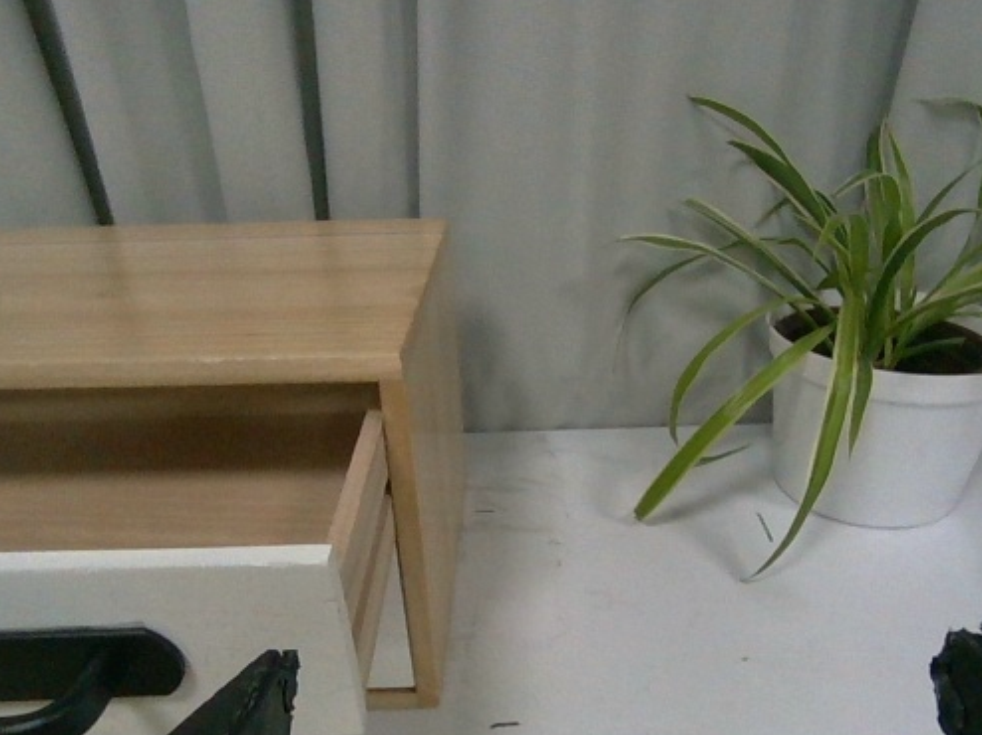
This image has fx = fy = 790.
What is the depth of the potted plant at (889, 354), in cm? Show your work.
True size ≈ 27.5 cm
Endpoints: (888, 524), (891, 131)
Size in pixels = sqrt((891 - 888)^2 + (524 - 131)^2) = 393 px
Depth = focal length * true size / size in pixels = 790 * 27.5 / 393 = 55.3 cm
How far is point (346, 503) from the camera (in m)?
0.289
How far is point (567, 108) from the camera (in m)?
0.558
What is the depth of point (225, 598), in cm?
24.0
